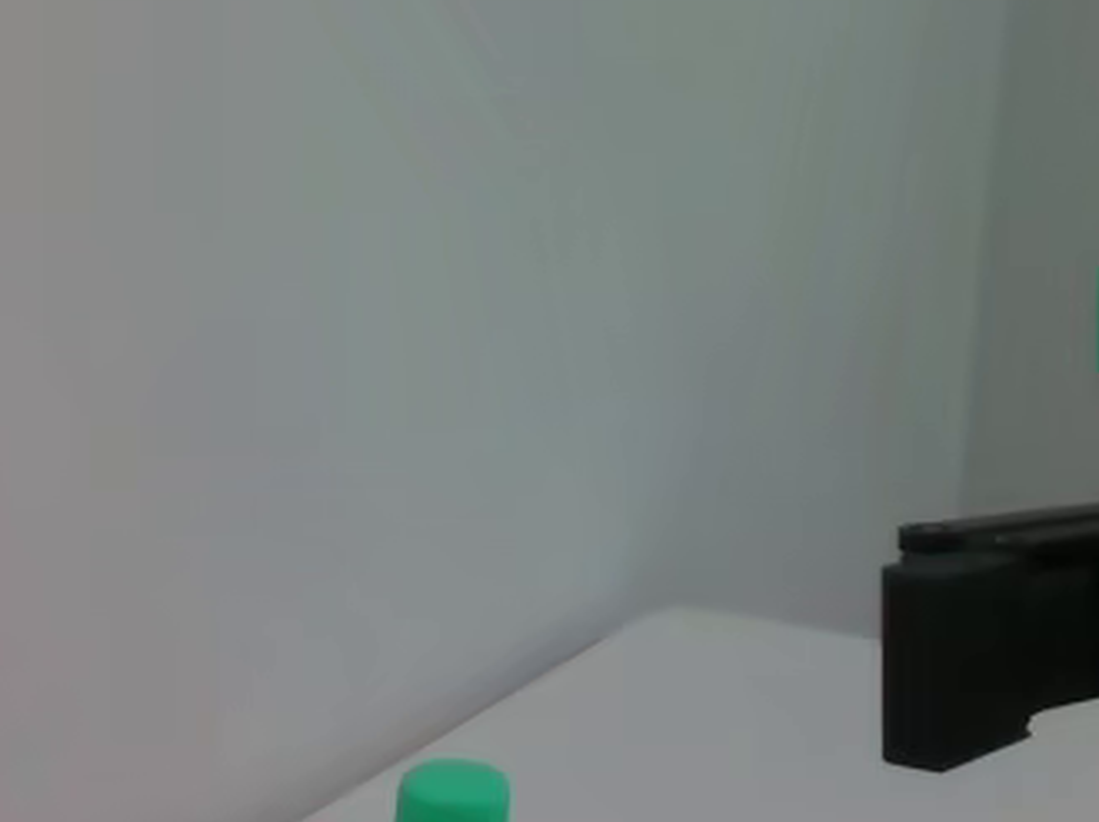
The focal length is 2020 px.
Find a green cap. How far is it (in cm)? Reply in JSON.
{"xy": [451, 800], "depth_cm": 36.9}
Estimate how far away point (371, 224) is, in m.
0.627
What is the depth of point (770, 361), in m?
0.914
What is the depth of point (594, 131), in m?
0.745
